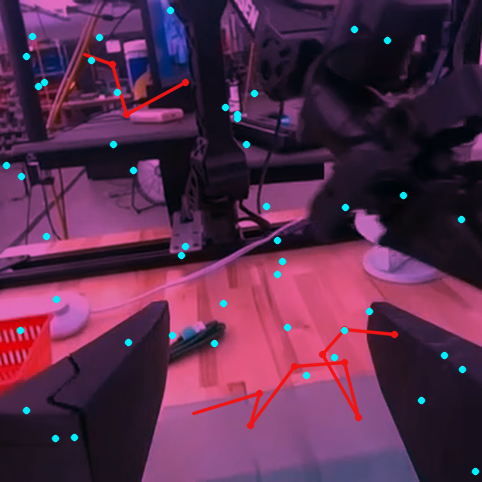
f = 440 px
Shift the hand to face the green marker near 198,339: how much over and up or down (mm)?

46 mm to the left / 197 mm down

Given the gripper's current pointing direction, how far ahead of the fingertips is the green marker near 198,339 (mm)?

305 mm

